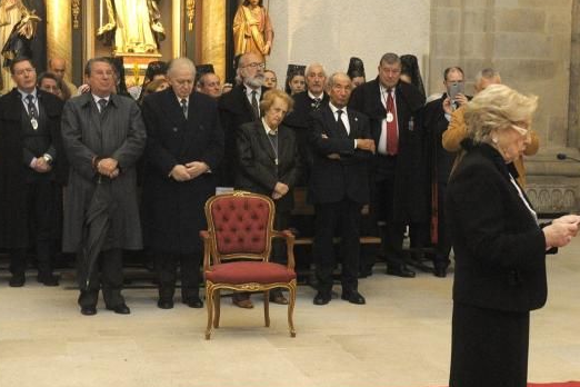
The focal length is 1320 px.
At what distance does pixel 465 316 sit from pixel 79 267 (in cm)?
497

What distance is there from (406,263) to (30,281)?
316cm

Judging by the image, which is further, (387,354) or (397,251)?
(397,251)

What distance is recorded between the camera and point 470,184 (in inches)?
183

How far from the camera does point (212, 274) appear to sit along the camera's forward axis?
8214 millimetres

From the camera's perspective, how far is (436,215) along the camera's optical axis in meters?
11.1

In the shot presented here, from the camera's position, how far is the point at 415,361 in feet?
25.3

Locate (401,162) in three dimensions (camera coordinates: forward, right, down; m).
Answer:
(11.10, 0.94, -0.26)

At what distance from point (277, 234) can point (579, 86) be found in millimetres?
7588

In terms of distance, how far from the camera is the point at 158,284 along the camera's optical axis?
9558mm

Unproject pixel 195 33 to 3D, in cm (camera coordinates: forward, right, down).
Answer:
(1580, -112, -188)

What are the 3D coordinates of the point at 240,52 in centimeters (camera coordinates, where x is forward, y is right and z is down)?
(1551, -57, -163)

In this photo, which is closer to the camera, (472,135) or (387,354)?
(472,135)

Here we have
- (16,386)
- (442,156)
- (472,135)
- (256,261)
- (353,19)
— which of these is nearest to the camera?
(472,135)

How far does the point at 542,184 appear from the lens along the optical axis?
1558 centimetres

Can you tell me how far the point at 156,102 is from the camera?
9.45 m

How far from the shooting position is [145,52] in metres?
15.5

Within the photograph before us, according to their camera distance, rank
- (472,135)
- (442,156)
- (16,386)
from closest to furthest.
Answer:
(472,135)
(16,386)
(442,156)

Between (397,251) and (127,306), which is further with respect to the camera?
(397,251)

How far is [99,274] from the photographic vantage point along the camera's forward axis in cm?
926

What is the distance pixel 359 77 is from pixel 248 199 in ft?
15.3

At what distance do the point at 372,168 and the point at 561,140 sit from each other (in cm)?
559

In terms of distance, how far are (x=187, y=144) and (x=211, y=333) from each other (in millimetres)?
1632
